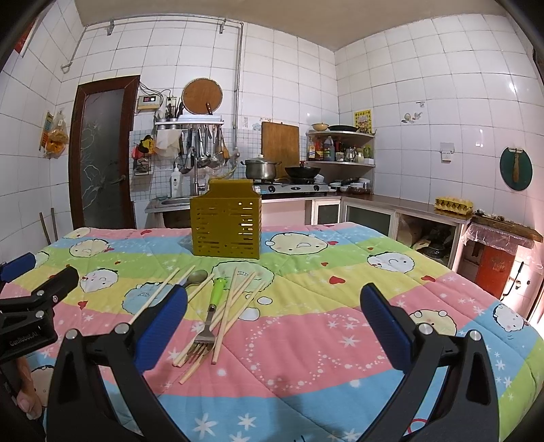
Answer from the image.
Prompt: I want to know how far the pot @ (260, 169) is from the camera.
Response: Estimated at 155.0 cm.

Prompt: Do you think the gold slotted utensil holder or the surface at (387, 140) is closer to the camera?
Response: The gold slotted utensil holder is nearer the lens.

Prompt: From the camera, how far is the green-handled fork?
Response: The green-handled fork sits about 25.5 cm away.

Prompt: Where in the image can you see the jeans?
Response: No jeans in view, so I can't say.

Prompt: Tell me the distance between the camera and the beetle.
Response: I'd need a view that shows the beetle, and this one doesn't.

